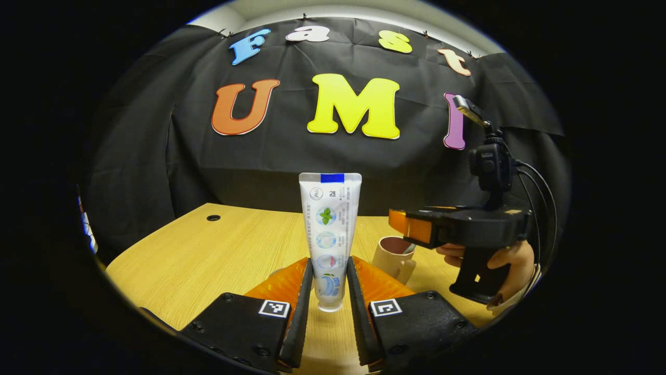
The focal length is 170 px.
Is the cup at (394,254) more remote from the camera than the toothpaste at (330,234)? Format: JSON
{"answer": true}

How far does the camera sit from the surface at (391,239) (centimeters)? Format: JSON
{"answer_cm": 28.8}

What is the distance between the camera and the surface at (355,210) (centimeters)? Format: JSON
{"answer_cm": 10.6}

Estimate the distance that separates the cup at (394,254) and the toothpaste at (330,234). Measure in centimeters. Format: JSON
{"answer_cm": 18.1}

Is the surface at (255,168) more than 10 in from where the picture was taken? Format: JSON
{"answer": true}

